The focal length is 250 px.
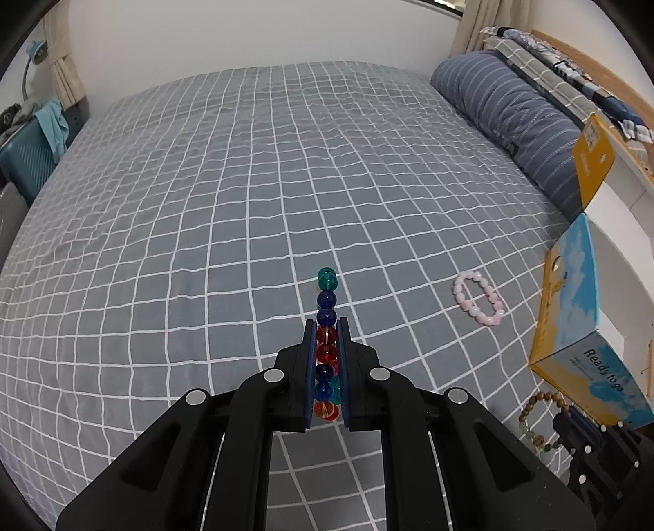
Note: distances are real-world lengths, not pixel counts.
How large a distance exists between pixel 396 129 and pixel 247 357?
60.3 centimetres

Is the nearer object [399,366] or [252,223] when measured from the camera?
[399,366]

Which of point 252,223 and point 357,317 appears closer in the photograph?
point 357,317

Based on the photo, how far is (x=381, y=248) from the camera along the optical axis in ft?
0.99

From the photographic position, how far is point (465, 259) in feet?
0.99

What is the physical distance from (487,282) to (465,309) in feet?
0.18

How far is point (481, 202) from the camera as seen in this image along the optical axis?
1.288ft

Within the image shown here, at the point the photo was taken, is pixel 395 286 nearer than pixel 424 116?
Yes

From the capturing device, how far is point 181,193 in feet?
1.16

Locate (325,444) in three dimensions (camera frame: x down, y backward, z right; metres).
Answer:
(0.149, -0.176, 0.000)

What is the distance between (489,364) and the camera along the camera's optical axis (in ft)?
0.72

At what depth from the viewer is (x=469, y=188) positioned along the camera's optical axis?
16.57 inches

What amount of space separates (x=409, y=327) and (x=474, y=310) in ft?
0.28

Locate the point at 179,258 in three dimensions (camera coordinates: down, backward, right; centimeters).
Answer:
(-1.3, -27.4, -18.0)

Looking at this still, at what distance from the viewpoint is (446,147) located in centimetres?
52.1

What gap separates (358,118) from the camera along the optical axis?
566mm

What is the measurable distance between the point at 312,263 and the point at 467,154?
52.9 cm

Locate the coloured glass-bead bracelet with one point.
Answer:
(327, 315)

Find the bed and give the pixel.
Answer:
(204,204)
